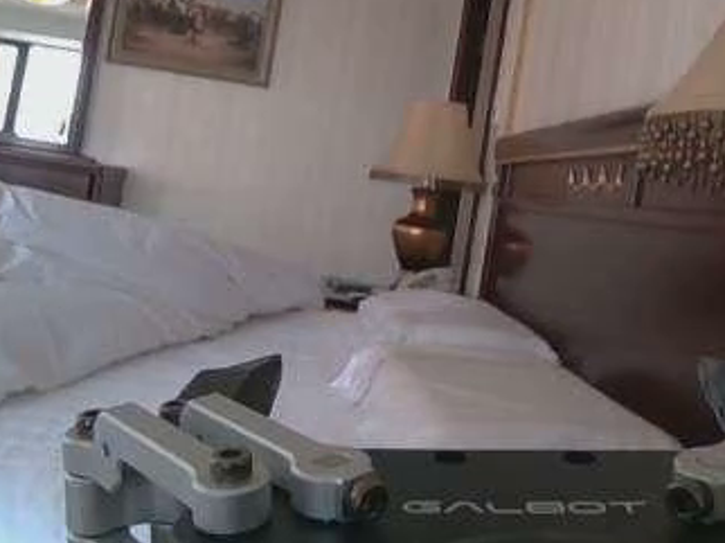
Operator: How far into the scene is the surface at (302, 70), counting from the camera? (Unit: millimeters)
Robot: 4450 mm
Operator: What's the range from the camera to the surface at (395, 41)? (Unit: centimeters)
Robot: 446.4 cm
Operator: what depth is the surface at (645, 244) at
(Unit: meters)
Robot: 1.570 m
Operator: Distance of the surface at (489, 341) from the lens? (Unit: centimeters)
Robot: 195.4 cm
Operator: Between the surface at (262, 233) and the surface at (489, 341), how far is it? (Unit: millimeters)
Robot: 2699 mm
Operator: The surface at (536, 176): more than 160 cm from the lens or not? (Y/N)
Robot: Y
